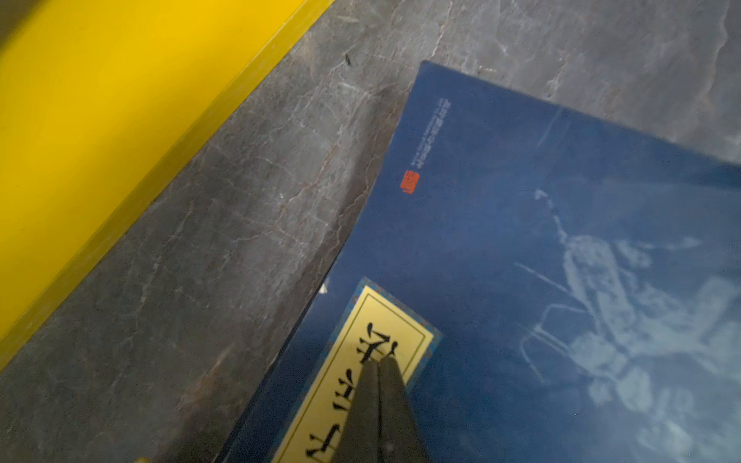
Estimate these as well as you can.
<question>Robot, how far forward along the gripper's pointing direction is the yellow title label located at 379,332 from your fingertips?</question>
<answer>0.007 metres.</answer>
